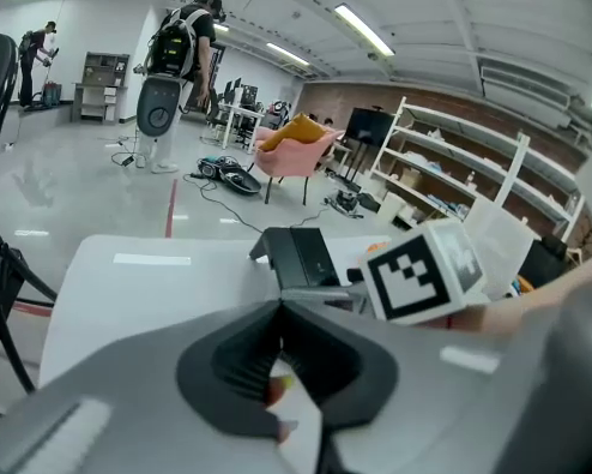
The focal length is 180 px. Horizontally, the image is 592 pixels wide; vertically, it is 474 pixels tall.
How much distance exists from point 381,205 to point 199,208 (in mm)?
2562

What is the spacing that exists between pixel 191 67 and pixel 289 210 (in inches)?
56.16

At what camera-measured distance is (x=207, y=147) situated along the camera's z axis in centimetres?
244.9

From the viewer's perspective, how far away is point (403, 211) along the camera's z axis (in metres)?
2.603

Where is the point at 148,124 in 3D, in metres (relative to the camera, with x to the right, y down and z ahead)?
(-1.049, -0.778, 0.884)

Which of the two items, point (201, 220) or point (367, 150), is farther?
point (367, 150)

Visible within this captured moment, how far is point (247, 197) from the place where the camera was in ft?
5.094

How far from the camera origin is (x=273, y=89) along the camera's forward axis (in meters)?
4.578

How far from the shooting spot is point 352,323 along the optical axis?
86 millimetres

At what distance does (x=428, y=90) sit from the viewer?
7.920 feet

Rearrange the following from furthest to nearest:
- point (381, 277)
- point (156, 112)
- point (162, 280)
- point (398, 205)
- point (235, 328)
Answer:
1. point (398, 205)
2. point (156, 112)
3. point (162, 280)
4. point (381, 277)
5. point (235, 328)

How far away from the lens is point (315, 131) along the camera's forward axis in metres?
1.377

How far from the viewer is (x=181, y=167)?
1.540 metres

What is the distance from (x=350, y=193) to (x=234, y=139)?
2.891 m

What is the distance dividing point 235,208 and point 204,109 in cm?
594.1

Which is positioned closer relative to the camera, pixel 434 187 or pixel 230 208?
pixel 230 208

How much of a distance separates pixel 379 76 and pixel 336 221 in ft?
13.558

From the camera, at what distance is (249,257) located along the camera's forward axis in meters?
0.365

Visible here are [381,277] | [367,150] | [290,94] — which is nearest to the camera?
[381,277]

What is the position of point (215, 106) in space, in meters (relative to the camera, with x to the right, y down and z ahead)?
(-1.322, -2.151, 2.341)

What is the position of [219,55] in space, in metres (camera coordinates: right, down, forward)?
(-2.088, -5.124, 3.352)

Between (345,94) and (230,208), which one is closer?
(230,208)

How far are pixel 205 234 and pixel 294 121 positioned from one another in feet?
3.494
